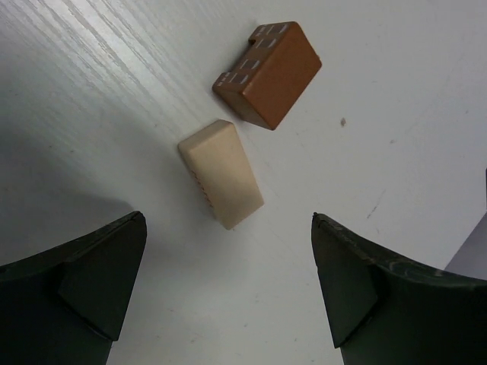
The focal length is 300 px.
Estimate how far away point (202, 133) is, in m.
0.16
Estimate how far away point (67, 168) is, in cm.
13.6
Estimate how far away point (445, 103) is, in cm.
29.0
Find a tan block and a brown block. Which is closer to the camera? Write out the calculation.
Tan block: pixel (222, 173), depth ≈ 16.5 cm
Brown block: pixel (268, 72), depth ≈ 14.1 cm
Depths: 14.1 < 16.5
Answer: brown block
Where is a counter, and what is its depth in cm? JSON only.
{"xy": [396, 91], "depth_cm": 24.3}
